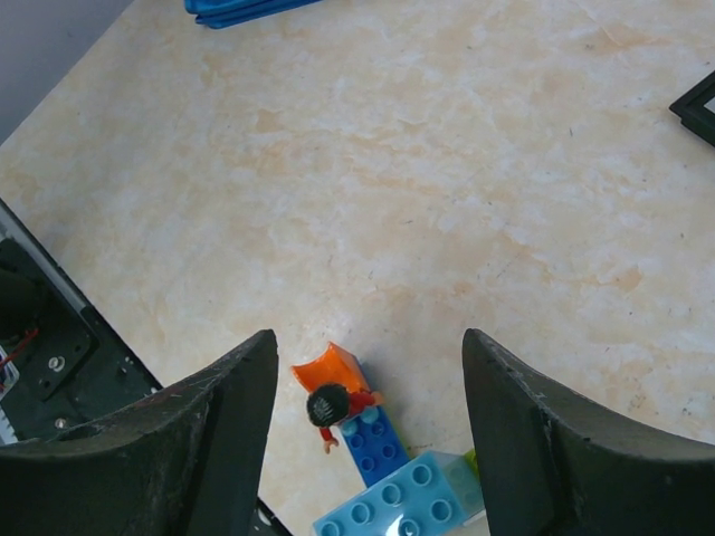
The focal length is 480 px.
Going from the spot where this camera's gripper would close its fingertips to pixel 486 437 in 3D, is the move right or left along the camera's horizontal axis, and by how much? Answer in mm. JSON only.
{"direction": "right", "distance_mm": 28}

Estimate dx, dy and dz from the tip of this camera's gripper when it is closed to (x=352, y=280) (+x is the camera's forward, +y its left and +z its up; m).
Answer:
(0.237, 0.007, 0.011)

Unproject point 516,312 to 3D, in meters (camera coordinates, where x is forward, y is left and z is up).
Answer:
(0.333, -0.112, -0.031)

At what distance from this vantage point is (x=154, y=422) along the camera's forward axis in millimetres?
79

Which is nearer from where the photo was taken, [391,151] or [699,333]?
[699,333]

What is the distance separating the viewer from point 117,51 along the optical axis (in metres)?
0.609

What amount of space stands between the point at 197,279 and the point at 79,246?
0.159m

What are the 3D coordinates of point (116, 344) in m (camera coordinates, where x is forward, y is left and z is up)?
(0.441, 0.215, -0.069)

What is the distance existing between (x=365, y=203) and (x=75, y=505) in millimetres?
365

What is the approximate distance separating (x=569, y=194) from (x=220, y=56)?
40.4 centimetres

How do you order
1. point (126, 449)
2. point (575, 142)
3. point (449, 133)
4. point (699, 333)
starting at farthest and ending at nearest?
1. point (449, 133)
2. point (575, 142)
3. point (699, 333)
4. point (126, 449)

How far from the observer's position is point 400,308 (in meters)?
0.364

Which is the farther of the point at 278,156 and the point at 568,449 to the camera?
the point at 278,156

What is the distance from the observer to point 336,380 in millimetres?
314

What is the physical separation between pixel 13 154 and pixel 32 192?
0.081 m

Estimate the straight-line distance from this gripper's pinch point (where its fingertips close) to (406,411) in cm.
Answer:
20.5

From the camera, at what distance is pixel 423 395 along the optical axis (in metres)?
0.335

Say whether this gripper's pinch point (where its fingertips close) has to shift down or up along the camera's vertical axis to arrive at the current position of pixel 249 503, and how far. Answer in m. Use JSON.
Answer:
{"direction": "down", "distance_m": 0.035}

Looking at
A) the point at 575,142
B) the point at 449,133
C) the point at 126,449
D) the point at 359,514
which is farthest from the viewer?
the point at 449,133

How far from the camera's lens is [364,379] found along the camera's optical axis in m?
0.331

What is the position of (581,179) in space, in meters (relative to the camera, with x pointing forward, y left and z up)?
(0.351, -0.167, 0.066)

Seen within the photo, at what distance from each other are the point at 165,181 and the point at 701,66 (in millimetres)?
481

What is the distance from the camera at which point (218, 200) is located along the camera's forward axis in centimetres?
46.4

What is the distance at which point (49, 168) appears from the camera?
22.44 inches

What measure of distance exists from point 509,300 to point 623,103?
7.12 inches

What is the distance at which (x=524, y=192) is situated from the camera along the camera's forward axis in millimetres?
363

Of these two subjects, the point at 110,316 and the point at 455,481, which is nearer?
the point at 455,481
